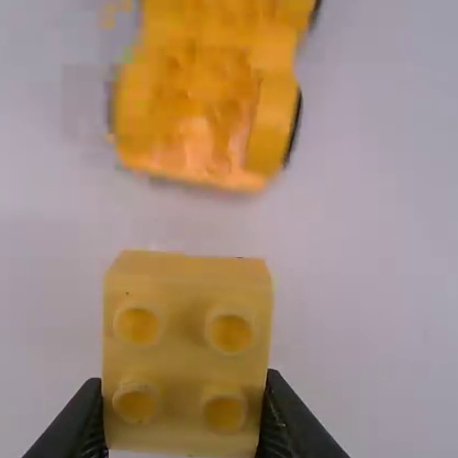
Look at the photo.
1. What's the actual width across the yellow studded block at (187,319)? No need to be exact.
3 cm
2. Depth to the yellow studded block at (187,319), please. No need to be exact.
8 cm
